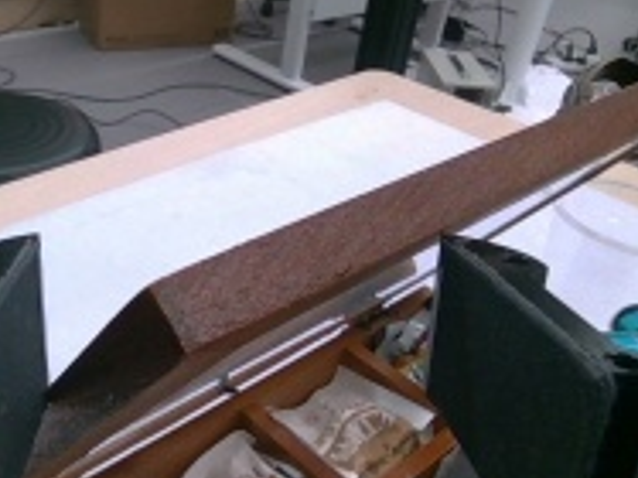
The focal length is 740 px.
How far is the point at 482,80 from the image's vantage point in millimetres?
2550

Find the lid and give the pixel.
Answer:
[479, 182]

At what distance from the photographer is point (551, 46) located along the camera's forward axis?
10.021ft

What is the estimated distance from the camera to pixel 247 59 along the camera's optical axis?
2585mm

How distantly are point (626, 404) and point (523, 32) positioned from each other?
7.868 feet

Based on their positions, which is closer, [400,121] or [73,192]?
[73,192]

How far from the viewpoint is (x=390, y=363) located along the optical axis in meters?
0.343

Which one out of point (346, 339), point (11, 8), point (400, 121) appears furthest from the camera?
point (11, 8)

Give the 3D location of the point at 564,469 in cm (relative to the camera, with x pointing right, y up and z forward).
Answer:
(2.5, -2.4, 8.2)

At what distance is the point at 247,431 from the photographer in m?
0.285

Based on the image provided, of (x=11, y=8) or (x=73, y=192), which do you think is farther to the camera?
(x=11, y=8)

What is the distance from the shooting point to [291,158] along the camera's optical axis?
596 millimetres

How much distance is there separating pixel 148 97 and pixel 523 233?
1.891 m

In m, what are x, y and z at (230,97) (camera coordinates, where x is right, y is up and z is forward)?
(-0.287, 0.445, 2.357)

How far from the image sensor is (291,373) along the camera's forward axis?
0.311 m

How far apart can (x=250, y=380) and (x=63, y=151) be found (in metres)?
0.832

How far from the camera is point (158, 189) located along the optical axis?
1.722ft

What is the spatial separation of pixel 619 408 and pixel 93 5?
2697 millimetres
